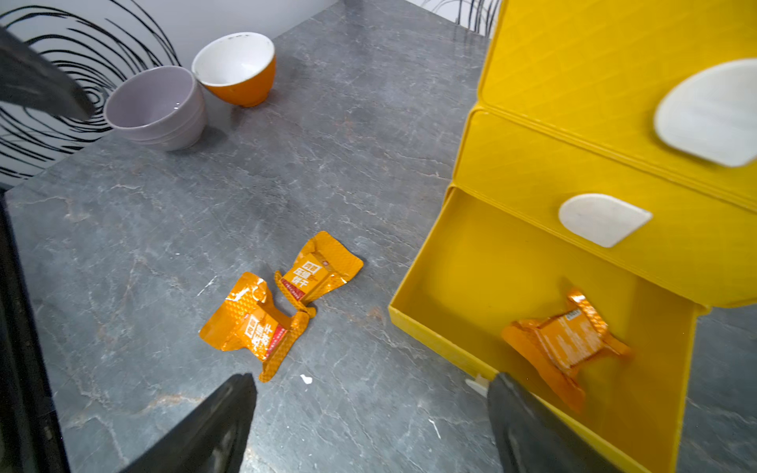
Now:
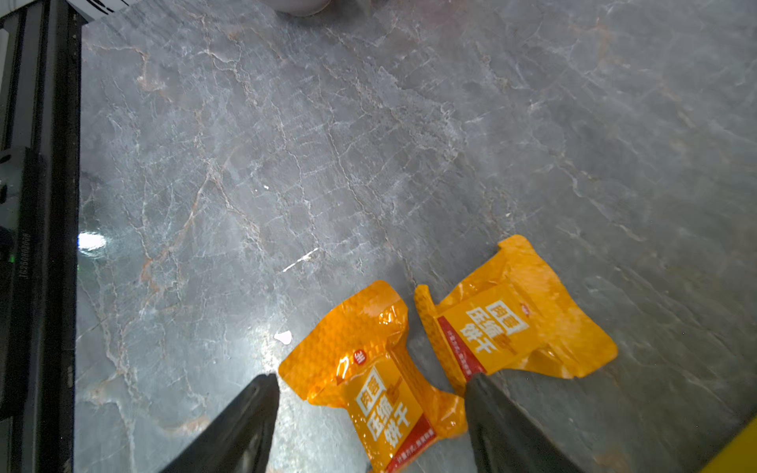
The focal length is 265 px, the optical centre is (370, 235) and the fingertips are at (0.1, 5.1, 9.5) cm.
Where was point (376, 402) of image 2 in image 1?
[255, 329]
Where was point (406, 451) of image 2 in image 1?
[273, 343]
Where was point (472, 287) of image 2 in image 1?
[299, 261]
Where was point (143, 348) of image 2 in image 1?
[109, 377]
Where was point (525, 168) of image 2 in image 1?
[321, 198]
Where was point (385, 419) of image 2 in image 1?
[260, 334]
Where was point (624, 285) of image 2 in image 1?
[370, 236]
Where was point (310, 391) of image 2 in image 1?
[222, 343]
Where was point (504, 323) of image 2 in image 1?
[311, 270]
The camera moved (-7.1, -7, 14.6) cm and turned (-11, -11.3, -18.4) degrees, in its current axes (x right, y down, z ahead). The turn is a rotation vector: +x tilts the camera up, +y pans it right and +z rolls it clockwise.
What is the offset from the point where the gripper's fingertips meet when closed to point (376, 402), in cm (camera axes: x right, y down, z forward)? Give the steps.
Same point in image 1: (255, 329)
Lens distortion: small
With the camera's turn undone = (255, 329) rotated by (11, 11.3, 18.4) degrees = (302, 243)
Disparity in y = 243 - 402 = -159 px
Pixels from centre = 243 - 235 = 8 px
Depth = (focal length × move down - pixels from centre × move ahead) / disparity = (265 × (-7) - 8 × 14.6) / (-159) = (-1855 - 116.8) / (-159) = -1971.8 / (-159) = 12.4 cm
Right of the camera ≈ 0.3 cm
Down from the camera ≈ 7.3 cm
From the fingertips = (right, down, depth) - fingertips = (0.3, 7.3, 12.4) - (0.1, 5.1, 9.5) = (0.2, 2.2, 2.9) cm
If I closed now, would that point be between the fingertips? no
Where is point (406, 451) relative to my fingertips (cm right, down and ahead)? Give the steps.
Same point in image 1: (273, 343)
Lens distortion: small
With the camera's turn undone = (273, 343) rotated by (11, 11.3, 18.4) degrees = (313, 260)
Disparity in y = 260 - 451 = -191 px
Pixels from centre = 260 - 235 = 25 px
Depth = (focal length × move down - pixels from centre × move ahead) / disparity = (265 × (-7) - 25 × 14.6) / (-191) = (-1855 - 365) / (-191) = -2220 / (-191) = 11.6 cm
Right of the camera ≈ 1.6 cm
Down from the camera ≈ 8.9 cm
From the fingertips = (right, down, depth) - fingertips = (1.6, 8.9, 11.6) - (0.1, 5.1, 9.5) = (1.5, 3.8, 2.1) cm
If I closed now, would that point be between the fingertips? no
